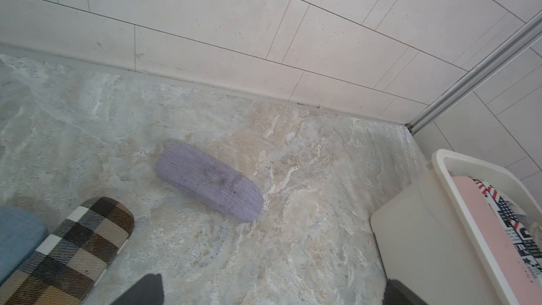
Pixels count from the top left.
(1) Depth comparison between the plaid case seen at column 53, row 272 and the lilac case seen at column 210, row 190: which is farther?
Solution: the lilac case
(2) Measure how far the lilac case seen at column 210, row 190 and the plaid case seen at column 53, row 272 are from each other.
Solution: about 6.5 in
